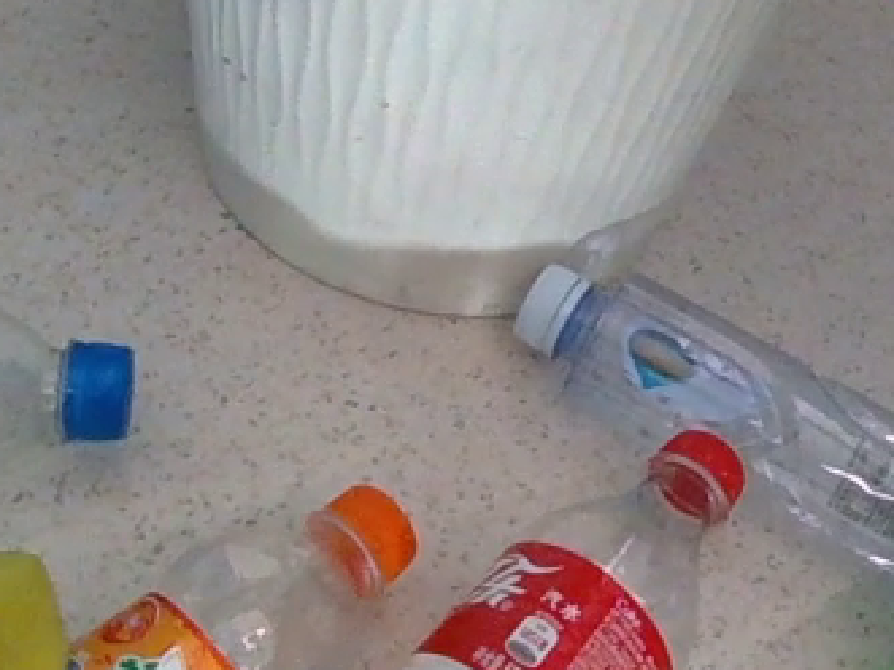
The gripper needs to line up with the blue-labelled bottle at column 844, row 471; what side-to-side move does that take (cm)? Tell me briefly.
Should be 9 cm to the right.

In this picture, how far from the camera is the blue-labelled bottle at column 844, row 471 (cm)? Answer in a sentence.
That's 35 cm.

